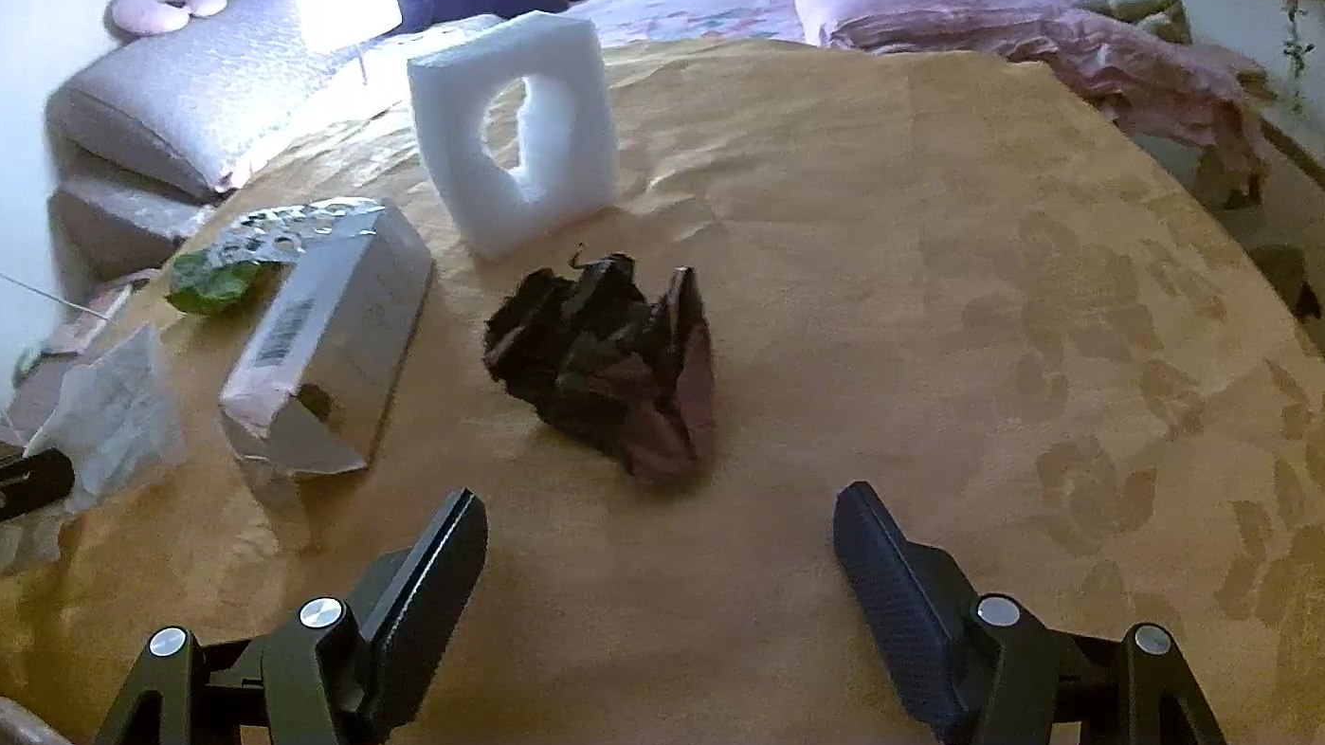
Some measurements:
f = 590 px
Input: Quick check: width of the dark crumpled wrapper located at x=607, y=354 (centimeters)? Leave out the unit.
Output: 5.8
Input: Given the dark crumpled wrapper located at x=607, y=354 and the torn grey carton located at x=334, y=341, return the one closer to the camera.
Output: dark crumpled wrapper
